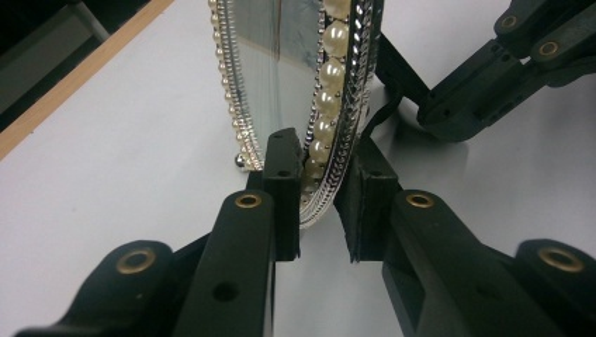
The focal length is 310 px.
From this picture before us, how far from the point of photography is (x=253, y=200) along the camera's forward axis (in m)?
0.079

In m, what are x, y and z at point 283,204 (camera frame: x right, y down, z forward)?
(-0.004, 0.010, 0.084)

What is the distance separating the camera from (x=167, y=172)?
21.1cm

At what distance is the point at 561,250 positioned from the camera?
0.061 meters

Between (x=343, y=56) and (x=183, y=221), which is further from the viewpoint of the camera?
(x=183, y=221)

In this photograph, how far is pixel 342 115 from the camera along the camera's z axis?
0.084m

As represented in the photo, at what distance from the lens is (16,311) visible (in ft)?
0.574

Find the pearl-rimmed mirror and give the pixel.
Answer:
[295, 63]

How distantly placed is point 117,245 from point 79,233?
35 millimetres

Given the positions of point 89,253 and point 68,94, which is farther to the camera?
point 68,94

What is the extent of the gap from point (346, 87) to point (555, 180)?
129 millimetres

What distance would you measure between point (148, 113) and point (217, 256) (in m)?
0.237

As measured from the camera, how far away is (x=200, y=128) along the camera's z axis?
0.753ft

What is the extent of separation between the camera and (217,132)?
22.2 centimetres

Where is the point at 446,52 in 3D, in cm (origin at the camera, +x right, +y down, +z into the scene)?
(10.5, -8.1, 21.2)

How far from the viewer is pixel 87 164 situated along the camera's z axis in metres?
0.238

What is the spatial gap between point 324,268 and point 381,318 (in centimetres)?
3.3
